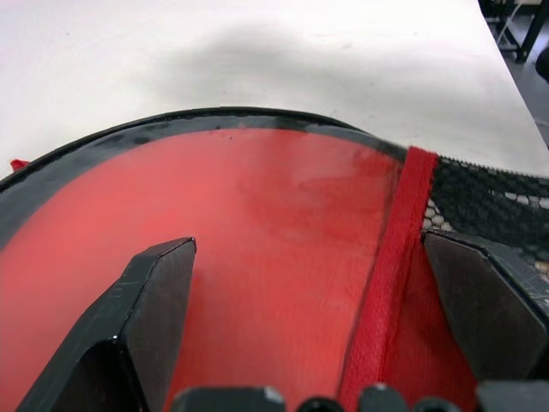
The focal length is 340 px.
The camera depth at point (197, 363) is 0.093 m.
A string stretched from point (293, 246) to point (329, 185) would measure 0.030 m.
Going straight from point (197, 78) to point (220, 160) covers 0.122 m.
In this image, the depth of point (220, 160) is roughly 0.149 m.
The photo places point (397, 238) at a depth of 0.111 m.
